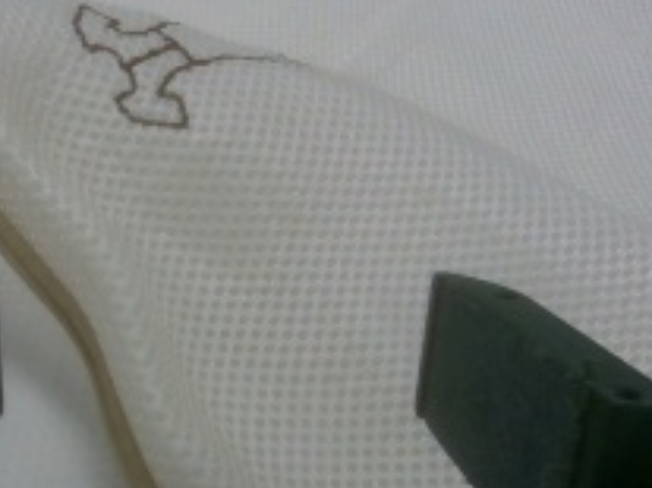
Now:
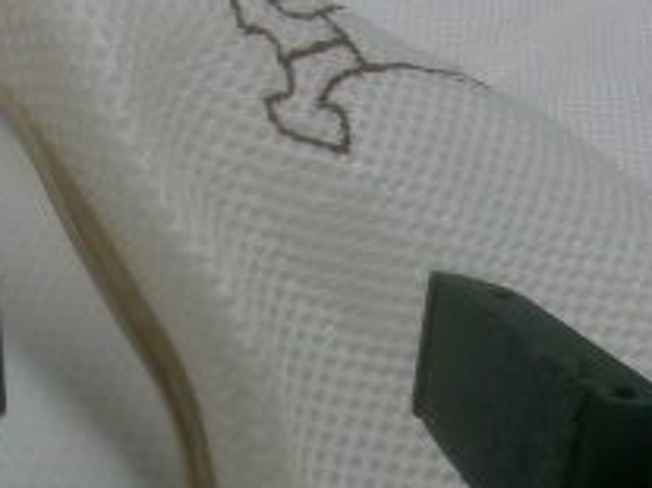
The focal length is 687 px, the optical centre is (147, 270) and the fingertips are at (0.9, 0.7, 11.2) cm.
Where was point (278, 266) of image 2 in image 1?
[149, 223]
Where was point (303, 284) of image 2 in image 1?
[173, 235]
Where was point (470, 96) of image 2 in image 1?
[283, 71]
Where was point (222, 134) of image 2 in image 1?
[85, 128]
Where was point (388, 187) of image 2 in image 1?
[224, 147]
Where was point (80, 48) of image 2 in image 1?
out of view
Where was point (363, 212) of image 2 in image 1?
[208, 170]
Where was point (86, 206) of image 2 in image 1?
out of view
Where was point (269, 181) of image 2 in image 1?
[129, 158]
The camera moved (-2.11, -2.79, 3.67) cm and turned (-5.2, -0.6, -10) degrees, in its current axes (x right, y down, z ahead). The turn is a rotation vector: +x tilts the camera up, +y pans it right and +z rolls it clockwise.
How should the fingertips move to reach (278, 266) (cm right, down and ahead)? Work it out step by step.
Same point in image 1: (149, 223)
Lens distortion: small
Corrected for the turn = (149, 223) rotated by (5.2, 0.6, 10) degrees = (170, 162)
Disparity in x = 170 - 278 = -108 px
Pixels from centre = 170 - 147 = 23 px
Depth = (focal length * move right - pixels from centre * move ahead) / disparity = (687 * (-2.11) - 23 * 3.67) / (-108) = (-1449.57 - 84.41) / (-108) = -1533.98 / (-108) = 14.2 cm
Right of the camera = (x - centre x) * depth / focal length = (278 - 147) * 14.2 / 687 = 2.7 cm
Down from the camera = (y - centre y) * depth / focal length = (266 - 270) * 14.2 / 687 = -0.1 cm
Offset = (right, down, depth) - fingertips = (2.7, -0.1, 14.2) - (0.9, 0.7, 11.2) = (1.8, -0.8, 3.0) cm
Between the fingers? no
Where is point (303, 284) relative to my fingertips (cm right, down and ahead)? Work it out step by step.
Same point in image 1: (173, 235)
Lens distortion: small
Corrected for the turn = (173, 235) rotated by (5.2, 0.6, 10) degrees = (192, 178)
Disparity in x = 192 - 303 = -111 px
Pixels from centre = 192 - 147 = 45 px
Depth = (focal length * move right - pixels from centre * move ahead) / disparity = (687 * (-2.11) - 45 * 3.67) / (-111) = (-1449.57 - 165.15) / (-111) = -1614.72 / (-111) = 14.5 cm
Right of the camera = (x - centre x) * depth / focal length = (303 - 147) * 14.5 / 687 = 3.3 cm
Down from the camera = (y - centre y) * depth / focal length = (284 - 270) * 14.5 / 687 = 0.3 cm
Offset = (right, down, depth) - fingertips = (3.3, 0.3, 14.5) - (0.9, 0.7, 11.2) = (2.4, -0.4, 3.3) cm
Between the fingers? no
